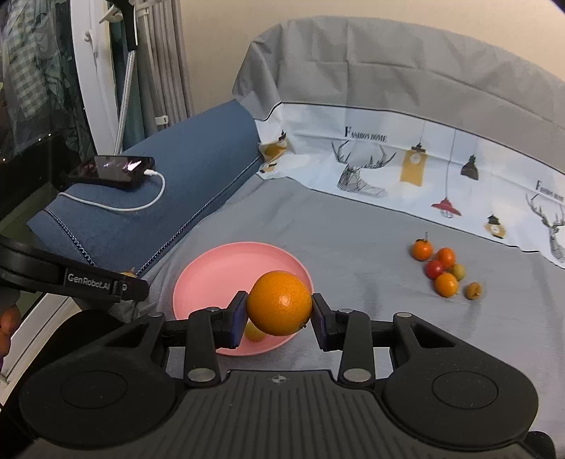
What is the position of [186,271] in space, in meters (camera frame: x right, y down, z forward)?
(-0.145, 0.052, 0.387)

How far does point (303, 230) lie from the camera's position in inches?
19.78

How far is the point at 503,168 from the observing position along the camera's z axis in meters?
0.518

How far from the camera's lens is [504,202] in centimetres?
51.9

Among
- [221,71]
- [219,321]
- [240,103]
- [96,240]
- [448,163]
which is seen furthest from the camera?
[221,71]

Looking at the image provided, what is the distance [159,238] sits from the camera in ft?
1.319

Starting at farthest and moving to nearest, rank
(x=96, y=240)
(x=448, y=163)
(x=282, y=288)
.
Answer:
(x=448, y=163) → (x=96, y=240) → (x=282, y=288)

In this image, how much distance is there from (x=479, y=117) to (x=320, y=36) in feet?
1.564

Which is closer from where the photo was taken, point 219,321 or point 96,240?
point 219,321

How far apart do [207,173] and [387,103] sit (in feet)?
1.542

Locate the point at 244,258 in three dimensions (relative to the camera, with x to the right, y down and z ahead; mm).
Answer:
(-59, 34, 430)

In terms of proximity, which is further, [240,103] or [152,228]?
[240,103]

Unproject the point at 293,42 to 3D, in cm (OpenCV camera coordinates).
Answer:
(3.4, -53.9, 58.6)

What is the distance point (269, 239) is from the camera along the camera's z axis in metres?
0.481

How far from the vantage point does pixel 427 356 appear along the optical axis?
2.37 inches

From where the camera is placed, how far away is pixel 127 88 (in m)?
0.622

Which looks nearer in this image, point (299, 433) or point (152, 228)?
point (299, 433)

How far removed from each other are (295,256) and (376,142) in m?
0.389

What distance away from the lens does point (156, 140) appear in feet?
1.548

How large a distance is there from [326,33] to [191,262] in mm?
662

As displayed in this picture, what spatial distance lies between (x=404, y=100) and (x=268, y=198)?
1.390ft

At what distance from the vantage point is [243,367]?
0.983ft

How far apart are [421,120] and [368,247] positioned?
377 millimetres
